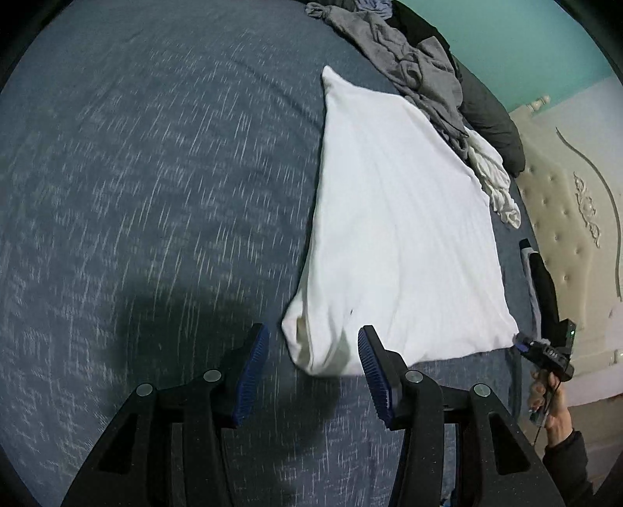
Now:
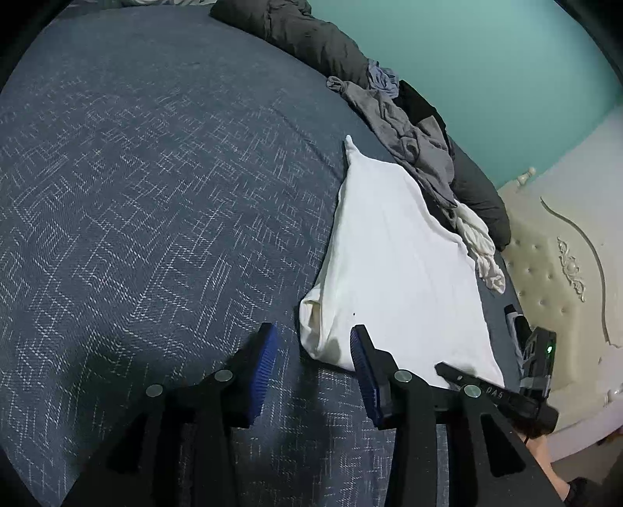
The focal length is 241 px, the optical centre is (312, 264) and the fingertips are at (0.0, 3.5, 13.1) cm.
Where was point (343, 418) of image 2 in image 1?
[339, 422]
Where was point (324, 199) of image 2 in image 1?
[305, 169]
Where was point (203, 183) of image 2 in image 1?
[146, 208]
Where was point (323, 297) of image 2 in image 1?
[307, 310]
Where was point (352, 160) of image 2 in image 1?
[330, 103]
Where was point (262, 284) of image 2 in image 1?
[238, 311]
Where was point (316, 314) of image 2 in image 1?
[303, 330]
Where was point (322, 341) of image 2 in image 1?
[315, 358]
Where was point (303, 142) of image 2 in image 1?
[274, 95]
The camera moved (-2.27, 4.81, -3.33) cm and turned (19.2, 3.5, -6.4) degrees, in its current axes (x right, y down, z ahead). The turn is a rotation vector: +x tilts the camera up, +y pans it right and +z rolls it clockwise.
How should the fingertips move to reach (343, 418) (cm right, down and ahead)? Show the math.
Same point in image 1: (339, 422)
Lens distortion: too large to triangulate
Depth ≈ 12.7 cm
Right of the camera ≈ 1.9 cm
Down from the camera ≈ 9.6 cm
From the fingertips = (right, down, depth) − fingertips = (1.9, 9.6, 12.7) − (0.0, 3.5, 13.1) = (1.9, 6.1, -0.4) cm
If I closed now, would that point be between the fingertips? no
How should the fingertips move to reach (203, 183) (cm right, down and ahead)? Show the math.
Same point in image 1: (146, 208)
Lens distortion: noticeable, but triangulation still works here
Corrected for the turn = (146, 208) rotated by (-19.2, -3.5, 6.4) degrees = (132, 270)
Disparity in y = 270 − 183 = 87 px
Pixels from centre = 270 − 264 = 6 px
Depth = (focal length × move down − pixels from centre × move ahead) ÷ disparity = (241 × 4.81 − 6 × (-3.33)) ÷ 87 = (1159.21 − (-19.98)) ÷ 87 = 1179.19 ÷ 87 = 13.6 cm
Right of the camera ≈ -6.9 cm
Down from the camera ≈ -5.2 cm
From the fingertips = (right, down, depth) − fingertips = (-6.9, -5.2, 13.6) − (0.0, 3.5, 13.1) = (-6.9, -8.7, 0.5) cm
If I closed now, would that point be between the fingertips? no
